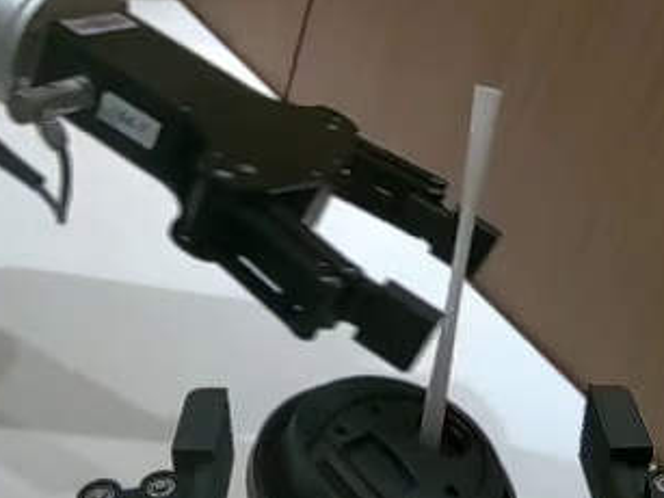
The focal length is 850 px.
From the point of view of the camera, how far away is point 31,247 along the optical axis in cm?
46.3

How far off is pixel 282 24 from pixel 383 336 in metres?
0.566

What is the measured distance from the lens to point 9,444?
0.359m

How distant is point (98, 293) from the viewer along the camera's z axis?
1.473ft

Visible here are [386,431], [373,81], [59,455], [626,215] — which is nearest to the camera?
[386,431]

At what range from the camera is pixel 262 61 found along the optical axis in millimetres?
771

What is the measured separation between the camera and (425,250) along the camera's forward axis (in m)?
0.582

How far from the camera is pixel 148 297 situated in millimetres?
457

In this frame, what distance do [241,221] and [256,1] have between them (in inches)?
23.41

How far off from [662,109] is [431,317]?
11.08 inches

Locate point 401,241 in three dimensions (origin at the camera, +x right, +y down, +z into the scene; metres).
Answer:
(0.048, -0.005, 0.580)

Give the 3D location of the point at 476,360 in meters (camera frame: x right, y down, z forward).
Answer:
(0.085, 0.065, 0.498)

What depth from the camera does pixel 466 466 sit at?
27.4 cm

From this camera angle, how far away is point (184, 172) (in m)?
0.247

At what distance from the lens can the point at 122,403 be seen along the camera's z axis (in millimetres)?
394

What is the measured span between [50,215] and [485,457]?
311 mm

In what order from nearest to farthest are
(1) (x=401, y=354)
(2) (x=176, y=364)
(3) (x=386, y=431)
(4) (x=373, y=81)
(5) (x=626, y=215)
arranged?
(1) (x=401, y=354) → (3) (x=386, y=431) → (2) (x=176, y=364) → (5) (x=626, y=215) → (4) (x=373, y=81)

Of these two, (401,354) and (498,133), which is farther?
(498,133)

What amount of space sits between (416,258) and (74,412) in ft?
0.865

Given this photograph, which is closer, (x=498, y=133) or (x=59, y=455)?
(x=59, y=455)

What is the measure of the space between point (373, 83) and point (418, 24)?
0.066m

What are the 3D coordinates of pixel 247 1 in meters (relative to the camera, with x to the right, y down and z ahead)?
(-0.077, -0.229, 0.783)
